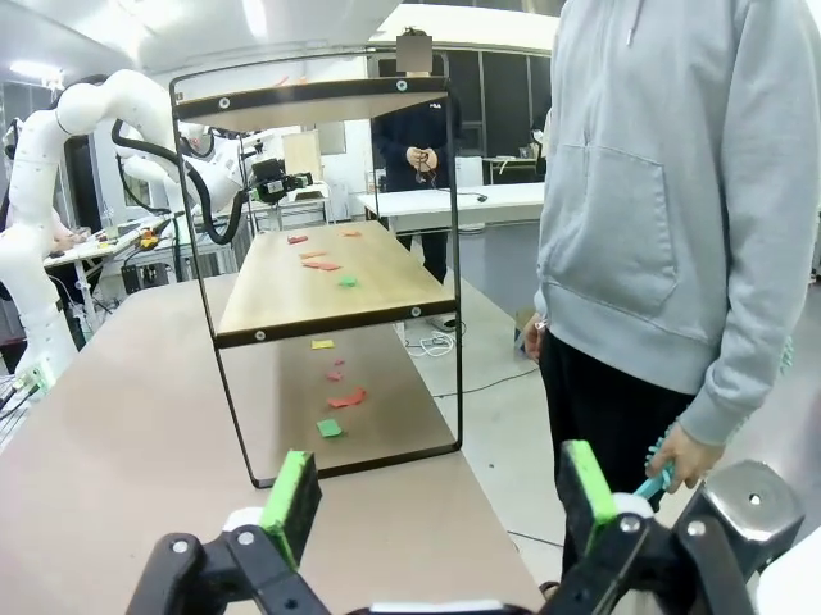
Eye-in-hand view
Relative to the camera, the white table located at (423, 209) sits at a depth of 192.2 cm.
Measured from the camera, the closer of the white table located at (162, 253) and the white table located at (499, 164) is the white table located at (162, 253).
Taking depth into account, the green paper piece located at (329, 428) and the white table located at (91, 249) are 239.5 cm apart.
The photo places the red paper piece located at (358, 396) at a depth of 55.4 cm.
